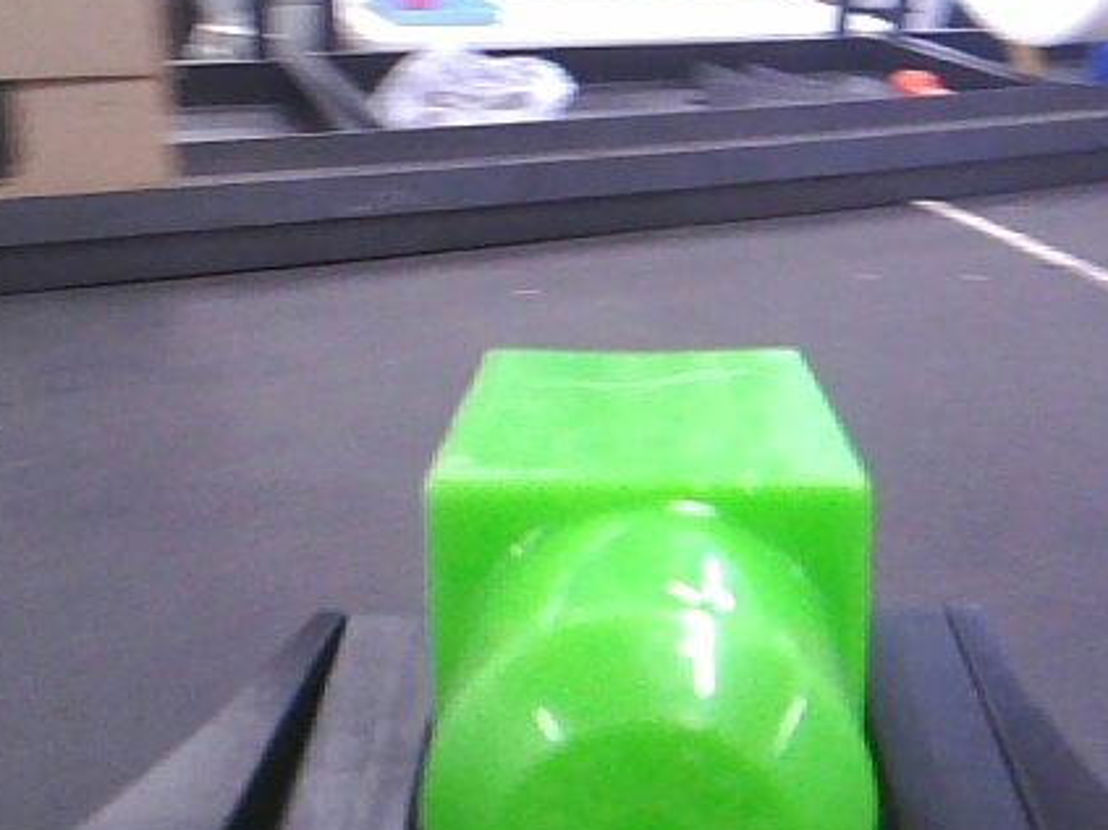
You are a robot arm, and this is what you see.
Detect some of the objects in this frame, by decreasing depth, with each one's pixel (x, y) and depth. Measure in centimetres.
red object: [912, 82], 210.5 cm
clear plastic bag: [430, 87], 180.1 cm

